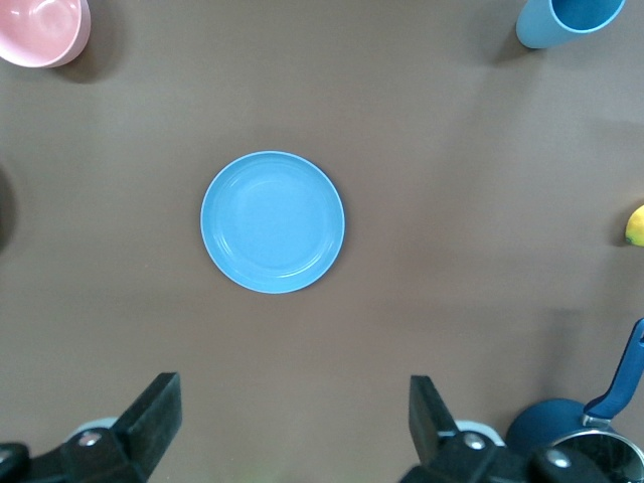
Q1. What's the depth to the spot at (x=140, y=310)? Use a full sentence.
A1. The depth at the spot at (x=140, y=310) is 59.3 centimetres.

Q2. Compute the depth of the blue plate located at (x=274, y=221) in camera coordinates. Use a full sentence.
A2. The blue plate located at (x=274, y=221) sits 55.6 centimetres from the camera.

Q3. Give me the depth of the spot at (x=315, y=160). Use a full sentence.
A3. From the lens, the spot at (x=315, y=160) is about 54.4 centimetres away.

